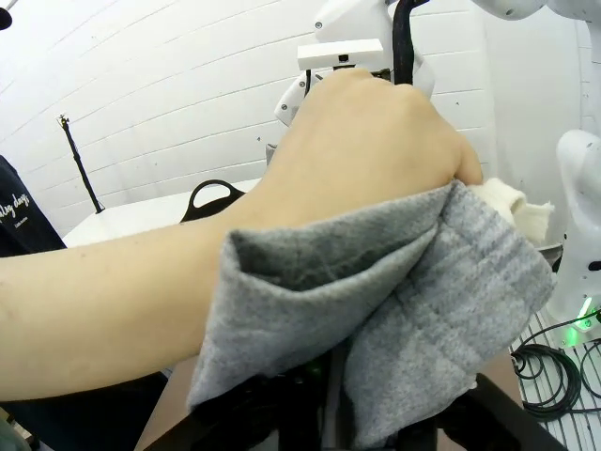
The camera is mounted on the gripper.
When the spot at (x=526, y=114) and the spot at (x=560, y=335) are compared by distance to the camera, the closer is the spot at (x=560, y=335).
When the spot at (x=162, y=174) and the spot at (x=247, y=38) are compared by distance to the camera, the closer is the spot at (x=247, y=38).
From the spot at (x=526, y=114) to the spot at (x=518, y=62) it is 1 foot.
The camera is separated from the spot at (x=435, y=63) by 5 feet.
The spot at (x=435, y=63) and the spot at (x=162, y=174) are 5 feet apart.
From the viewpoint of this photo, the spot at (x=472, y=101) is 5 feet away.
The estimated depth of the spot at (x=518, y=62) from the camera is 4 feet.
